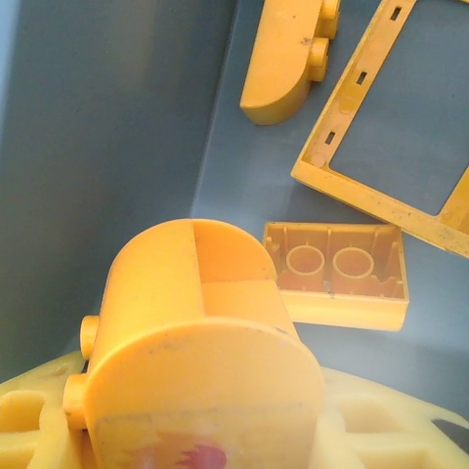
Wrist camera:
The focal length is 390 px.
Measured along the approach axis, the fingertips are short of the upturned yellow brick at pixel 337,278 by 4.1 centimetres.
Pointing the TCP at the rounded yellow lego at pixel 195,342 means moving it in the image up.
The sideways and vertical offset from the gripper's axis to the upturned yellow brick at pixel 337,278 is 4.9 centimetres right and 0.3 centimetres up.
